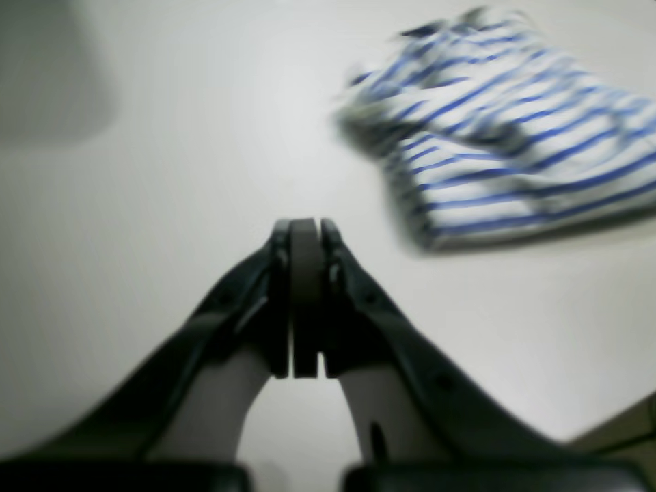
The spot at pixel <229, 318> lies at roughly 75 millimetres from the camera.
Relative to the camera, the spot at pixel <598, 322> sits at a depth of 217 millimetres.
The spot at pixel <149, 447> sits 49 millimetres from the camera.
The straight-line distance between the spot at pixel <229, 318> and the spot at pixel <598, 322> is 224 millimetres.
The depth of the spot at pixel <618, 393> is 199 millimetres.
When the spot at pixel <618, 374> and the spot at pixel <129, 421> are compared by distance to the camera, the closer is the spot at pixel <129, 421>.
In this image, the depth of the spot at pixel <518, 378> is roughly 200 millimetres.
